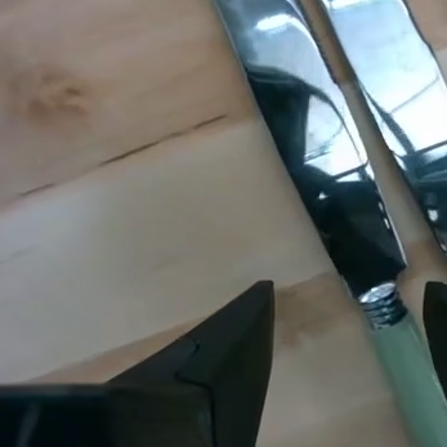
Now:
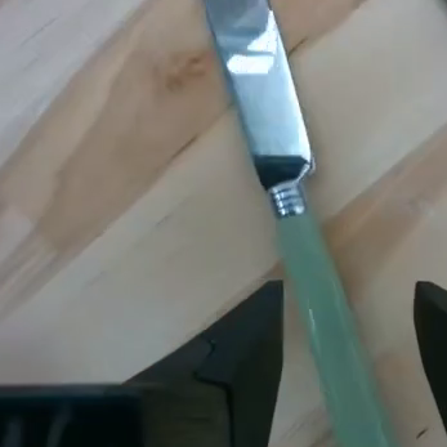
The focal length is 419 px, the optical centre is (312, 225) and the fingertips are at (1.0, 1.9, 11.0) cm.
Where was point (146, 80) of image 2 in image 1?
out of view
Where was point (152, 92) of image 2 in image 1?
[5, 108]
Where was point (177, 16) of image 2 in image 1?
[64, 24]
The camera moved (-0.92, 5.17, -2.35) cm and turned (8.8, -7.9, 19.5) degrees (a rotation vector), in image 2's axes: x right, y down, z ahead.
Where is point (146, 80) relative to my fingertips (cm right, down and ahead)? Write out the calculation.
Match in image 1: out of view, so can't triangulate
Depth ~ 12.6 cm
Right of the camera = (x - centre x) * depth / focal length = (146 - 312) * 12.6 / 419 = -5.0 cm
Down from the camera = (y - centre y) * depth / focal length = (80 - 225) * 12.6 / 419 = -4.4 cm
Offset = (right, down, depth) - fingertips = (-5.0, -4.4, 12.6) - (1.0, 1.9, 11.0) = (-6.0, -6.3, 1.6) cm
Between the fingers? no
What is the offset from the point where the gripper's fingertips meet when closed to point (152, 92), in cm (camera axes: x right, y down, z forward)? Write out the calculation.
Match in image 1: (5, 108)
Lens distortion: small
Without the rotation = (5, 108) rotated by (-8.8, 7.9, -19.5) degrees = (80, 269)
Disparity in y = 269 - 92 = 177 px
Pixels from centre = 269 - 225 = 44 px
Depth = (focal length * move down - pixels from centre * move ahead) / disparity = (419 * 5.17 - 44 * (-2.35)) / 177 = (2166.23 - (-103.4)) / 177 = 2269.63 / 177 = 12.8 cm
Right of the camera = (x - centre x) * depth / focal length = (152 - 312) * 12.8 / 419 = -4.9 cm
Down from the camera = (y - centre y) * depth / focal length = (92 - 225) * 12.8 / 419 = -4.1 cm
Offset = (right, down, depth) - fingertips = (-4.9, -4.1, 12.8) - (1.0, 1.9, 11.0) = (-5.9, -6.0, 1.8) cm
Between the fingers? no
